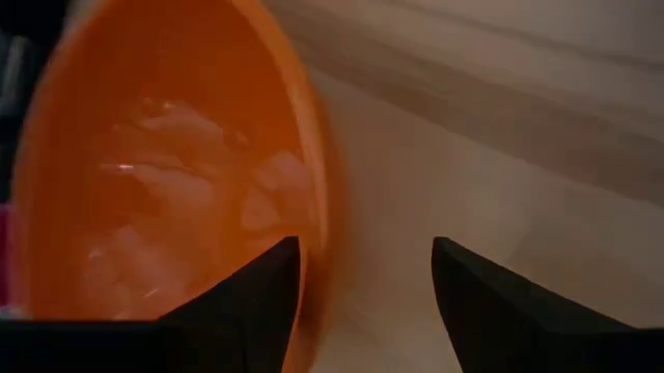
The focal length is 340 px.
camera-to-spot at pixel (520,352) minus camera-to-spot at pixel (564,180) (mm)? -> -70 mm, approximately.
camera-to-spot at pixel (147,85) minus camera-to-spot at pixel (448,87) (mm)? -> 36 mm, approximately.
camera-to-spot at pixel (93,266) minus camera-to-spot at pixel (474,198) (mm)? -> 53 mm, approximately.
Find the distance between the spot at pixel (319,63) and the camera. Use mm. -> About 200 mm.
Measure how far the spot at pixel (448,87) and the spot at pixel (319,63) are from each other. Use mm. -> Best guess: 81 mm.
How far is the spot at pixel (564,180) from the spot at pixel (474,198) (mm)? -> It comes to 34 mm.
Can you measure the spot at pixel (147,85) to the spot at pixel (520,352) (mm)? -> 213 mm or so.
